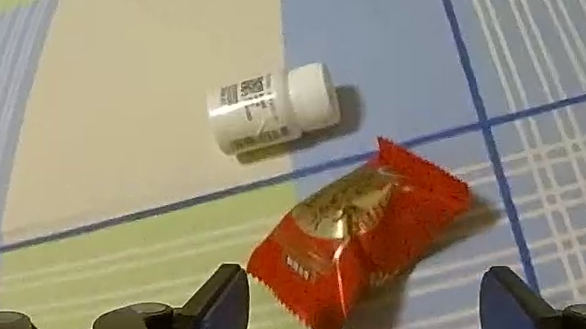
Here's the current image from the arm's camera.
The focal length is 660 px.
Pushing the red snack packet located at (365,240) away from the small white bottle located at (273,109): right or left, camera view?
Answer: right
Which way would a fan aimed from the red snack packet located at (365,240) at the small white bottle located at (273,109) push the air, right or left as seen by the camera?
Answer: left
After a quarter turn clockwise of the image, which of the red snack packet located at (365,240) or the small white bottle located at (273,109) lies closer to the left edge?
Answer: the red snack packet
